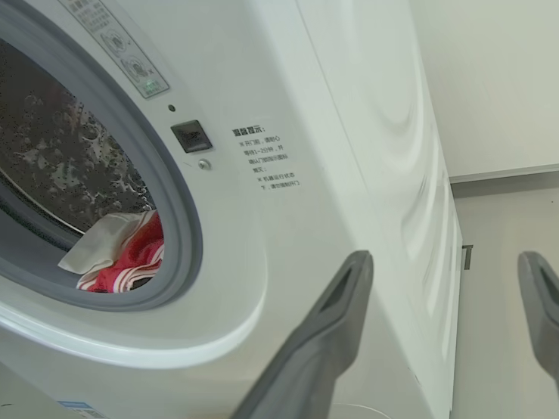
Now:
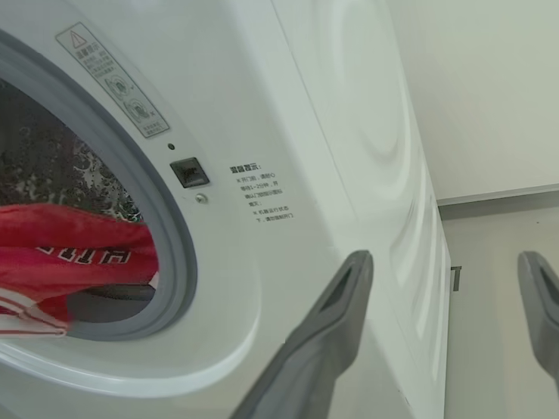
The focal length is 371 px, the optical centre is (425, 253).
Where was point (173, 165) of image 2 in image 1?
[174, 128]
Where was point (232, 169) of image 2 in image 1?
[235, 132]
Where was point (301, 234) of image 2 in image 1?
[308, 203]
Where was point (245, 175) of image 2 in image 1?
[248, 139]
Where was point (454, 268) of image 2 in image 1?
[466, 246]
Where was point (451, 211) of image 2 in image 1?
[464, 189]
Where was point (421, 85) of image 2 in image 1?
[435, 55]
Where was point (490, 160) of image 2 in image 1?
[505, 136]
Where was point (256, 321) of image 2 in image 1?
[262, 294]
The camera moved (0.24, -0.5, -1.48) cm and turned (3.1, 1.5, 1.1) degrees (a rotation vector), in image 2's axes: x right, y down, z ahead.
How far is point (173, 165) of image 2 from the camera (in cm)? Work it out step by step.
Match in image 1: (174, 128)
Lens distortion: small
Without the rotation = (174, 128) rotated by (-3.1, -1.5, -1.1) degrees = (162, 153)
Parallax in y = 153 − 165 = -12 px
Pixels from centre = 153 − 253 = -100 px
Depth = (focal length × move down − pixels from centre × move ahead) / parallax = (371 × (-0.5) − (-100) × (-1.48)) / (-12) = (-185.5 − 148) / (-12) = -333.5 / (-12) = 27.8 cm
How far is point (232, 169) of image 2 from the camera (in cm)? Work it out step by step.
Match in image 1: (235, 132)
Lens distortion: small
Without the rotation = (235, 132) rotated by (-3.1, -1.5, -1.1) degrees = (224, 156)
Parallax in y = 156 − 169 = -13 px
Pixels from centre = 156 − 253 = -97 px
Depth = (focal length × move down − pixels from centre × move ahead) / parallax = (371 × (-0.5) − (-97) × (-1.48)) / (-13) = (-185.5 − 143.56) / (-13) = -329.06 / (-13) = 25.3 cm
